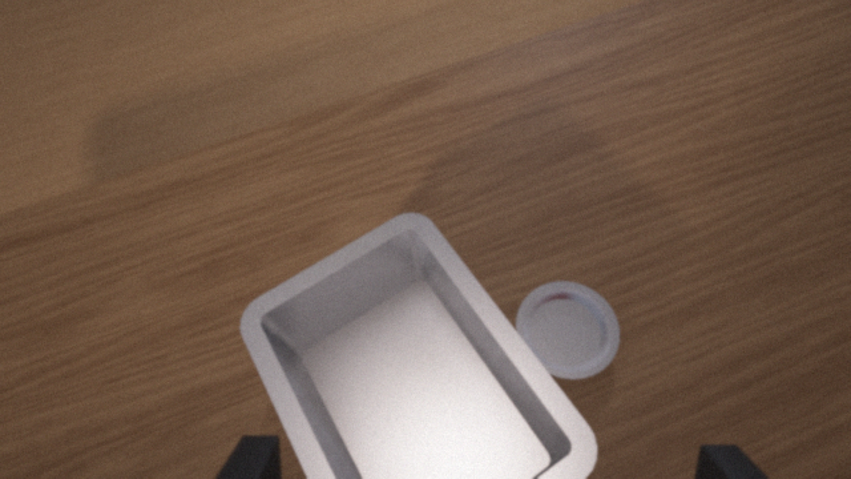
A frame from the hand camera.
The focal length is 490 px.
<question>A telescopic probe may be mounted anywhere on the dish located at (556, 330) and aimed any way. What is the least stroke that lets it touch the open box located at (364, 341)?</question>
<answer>around 11 mm</answer>
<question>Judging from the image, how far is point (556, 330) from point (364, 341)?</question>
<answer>around 98 mm</answer>
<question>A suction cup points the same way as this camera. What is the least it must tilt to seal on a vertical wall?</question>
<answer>around 61 deg</answer>
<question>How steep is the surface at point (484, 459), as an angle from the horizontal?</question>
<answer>around 0 deg</answer>
